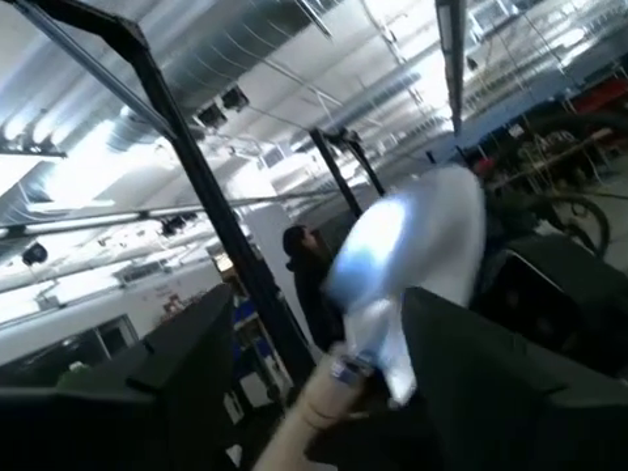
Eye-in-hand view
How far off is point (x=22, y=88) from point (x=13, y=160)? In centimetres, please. Approx. 57.9 centimetres
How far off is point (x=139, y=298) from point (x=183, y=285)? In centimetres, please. Approx. 55.0 centimetres
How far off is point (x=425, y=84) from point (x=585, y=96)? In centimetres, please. Approx. 166.6 centimetres
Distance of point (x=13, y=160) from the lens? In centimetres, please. Approx. 237.5 centimetres
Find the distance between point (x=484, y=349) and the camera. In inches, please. Approx. 2.9 inches
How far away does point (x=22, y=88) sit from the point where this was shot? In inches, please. Approx. 78.6 inches
